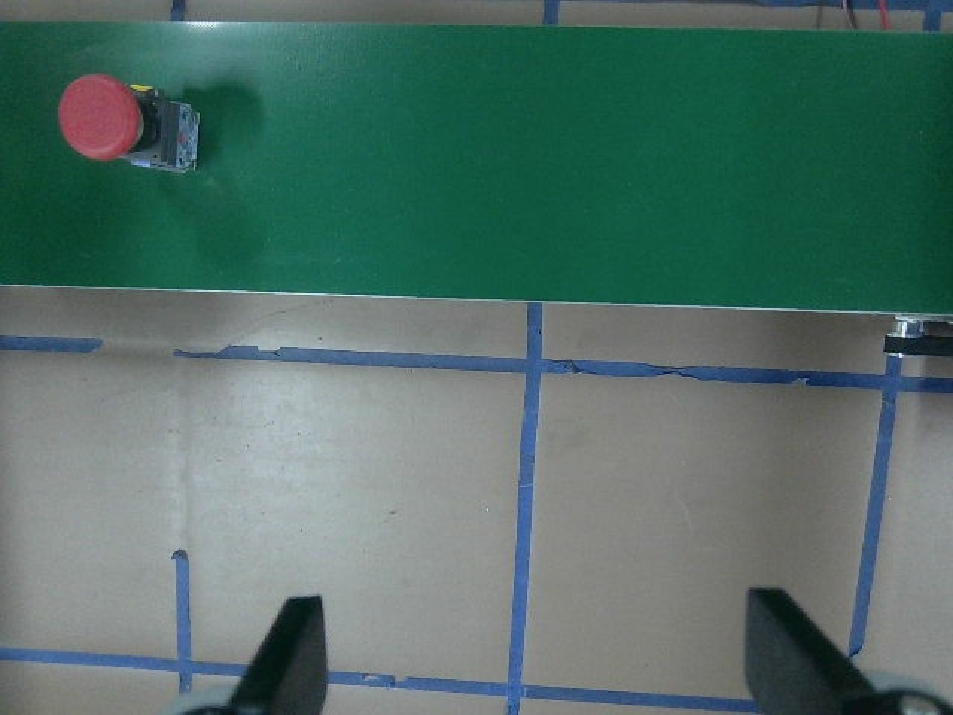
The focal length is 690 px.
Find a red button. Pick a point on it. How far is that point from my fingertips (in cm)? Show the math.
Where the fingertips would meet: at (530, 607), depth ≈ 16.0 cm
Red button: at (100, 115), depth ≈ 33.2 cm
Ahead = object depth - fingertip depth = 33.2 - 16.0 = 17.2 cm
Right of the fingertips ≈ -19.4 cm
Down from the fingertips ≈ -17.4 cm
Distance = √(ahead² + right² + down²) = √(17.2² + (-19.4)² + (-17.4)²) = 31.2 cm
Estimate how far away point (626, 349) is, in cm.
46.3
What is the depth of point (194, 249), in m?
0.40
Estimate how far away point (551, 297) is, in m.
0.39
